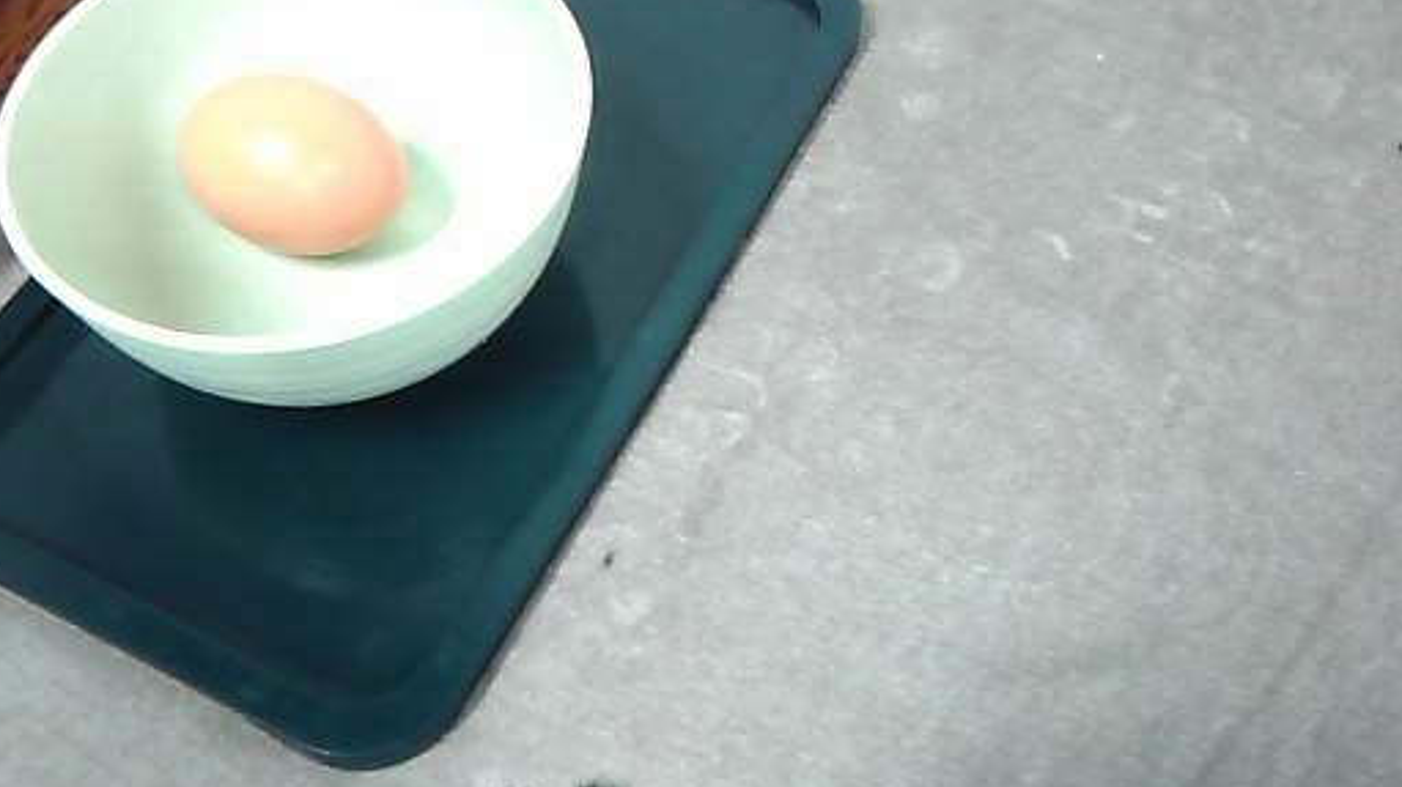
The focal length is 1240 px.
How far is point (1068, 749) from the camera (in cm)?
26.2
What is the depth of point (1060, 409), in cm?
29.9
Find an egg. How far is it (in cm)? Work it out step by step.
Pixel: (289, 168)
Opposite edges: (189, 112), (393, 214)
Apparent span = √((393 - 189)² + (214 - 112)²) = 228 px
Physical span ≈ 5.3 cm
Depth = focal length × physical span / apparent span = 1240 × 5.3 / 228 = 28.8 cm
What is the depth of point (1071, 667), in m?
0.270
